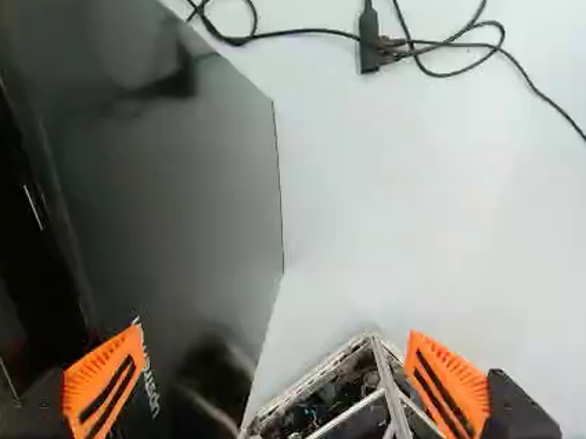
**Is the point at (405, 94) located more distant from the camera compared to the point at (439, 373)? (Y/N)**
Y

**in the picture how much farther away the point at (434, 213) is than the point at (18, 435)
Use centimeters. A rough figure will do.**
82 centimeters

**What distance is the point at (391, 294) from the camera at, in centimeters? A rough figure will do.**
95 centimeters

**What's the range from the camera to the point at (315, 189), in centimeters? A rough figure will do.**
91 centimeters

